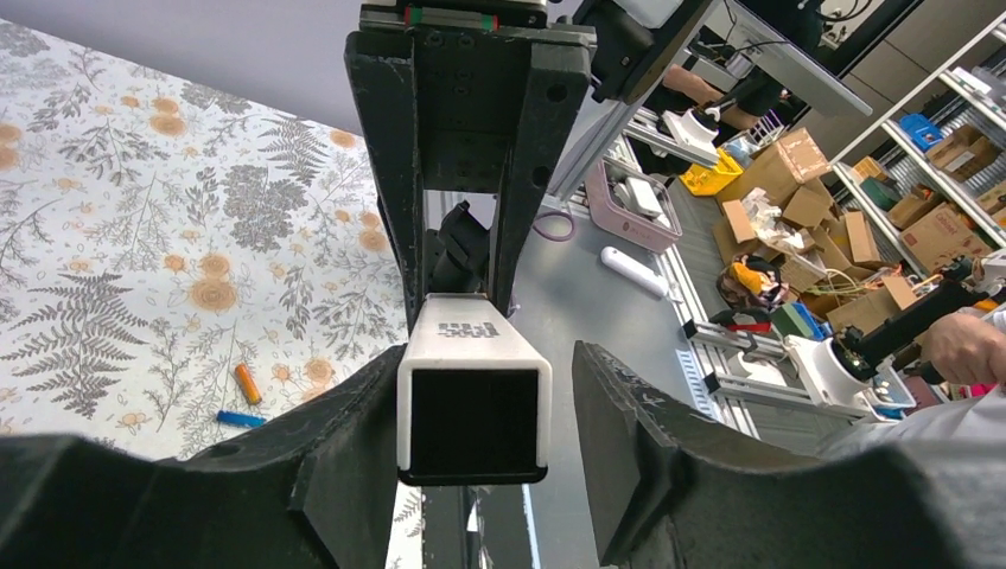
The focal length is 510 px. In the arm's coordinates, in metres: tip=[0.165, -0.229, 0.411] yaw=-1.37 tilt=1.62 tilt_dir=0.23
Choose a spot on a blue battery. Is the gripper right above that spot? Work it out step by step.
Blue battery: at (228, 417)
Going straight down, the gripper lands: below the image
Error right in the image ~ -0.101 m
Error up in the image ~ 0.151 m
Image right, in the arm's axes = (cos(yaw), sin(yaw)) = (cos(-1.37), sin(-1.37)) = (0.199, -0.980)
Image up, in the arm's axes = (-sin(yaw), cos(yaw)) = (0.980, 0.199)
Move = error right * image right + error up * image up = -0.101 * (0.199, -0.980) + 0.151 * (0.980, 0.199) = (0.128, 0.129) m
New position = tip + move = (0.165, -0.229) + (0.128, 0.129) = (0.293, -0.100) m
Length of the move = sqrt(0.128**2 + 0.129**2) = 0.182 m
Lined up (within 0.02 m)? 0.182 >= 0.02, so no
